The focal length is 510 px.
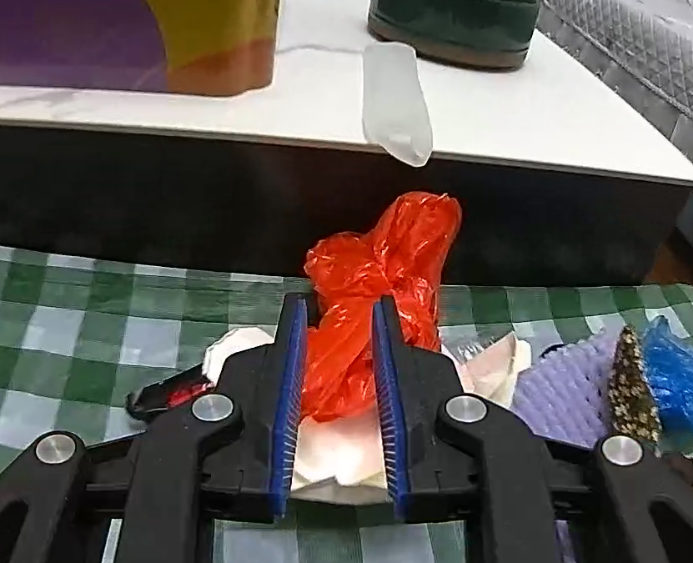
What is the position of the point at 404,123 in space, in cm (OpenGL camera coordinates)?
(3.0, 8.2, -25.7)

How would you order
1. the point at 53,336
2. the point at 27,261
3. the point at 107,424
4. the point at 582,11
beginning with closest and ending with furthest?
the point at 107,424 < the point at 53,336 < the point at 27,261 < the point at 582,11

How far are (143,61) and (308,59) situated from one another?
0.401 ft

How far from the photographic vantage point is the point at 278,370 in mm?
92

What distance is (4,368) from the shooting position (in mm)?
229

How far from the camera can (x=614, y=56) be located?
105.9 centimetres

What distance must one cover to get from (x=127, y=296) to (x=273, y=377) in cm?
22.1

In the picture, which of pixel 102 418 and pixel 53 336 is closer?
pixel 102 418

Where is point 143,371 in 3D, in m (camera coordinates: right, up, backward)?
(-0.104, -0.050, -0.250)

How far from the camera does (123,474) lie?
0.073m

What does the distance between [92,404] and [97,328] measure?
0.165 ft

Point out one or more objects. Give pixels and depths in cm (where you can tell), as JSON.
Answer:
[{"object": "red plastic bag", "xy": [384, 289]}, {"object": "purple foam sleeve", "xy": [562, 389], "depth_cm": 21.6}, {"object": "white paper scrap", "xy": [332, 459], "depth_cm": 18.4}]

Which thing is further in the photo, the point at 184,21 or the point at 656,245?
the point at 656,245

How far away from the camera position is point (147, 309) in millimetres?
278

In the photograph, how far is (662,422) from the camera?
0.245 m

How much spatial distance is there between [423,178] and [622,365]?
140mm

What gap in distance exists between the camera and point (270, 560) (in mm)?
194

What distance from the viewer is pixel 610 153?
0.289 metres
